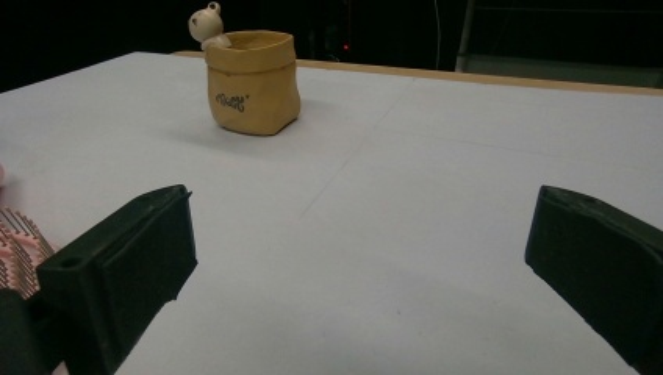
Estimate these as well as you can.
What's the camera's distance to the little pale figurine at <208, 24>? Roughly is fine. 0.27 metres
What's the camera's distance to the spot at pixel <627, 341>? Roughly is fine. 0.07 metres
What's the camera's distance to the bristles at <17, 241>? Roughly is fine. 0.18 metres
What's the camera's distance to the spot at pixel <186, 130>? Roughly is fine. 0.33 metres
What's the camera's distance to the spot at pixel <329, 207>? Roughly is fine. 0.22 metres
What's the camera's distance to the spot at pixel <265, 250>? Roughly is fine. 0.19 metres
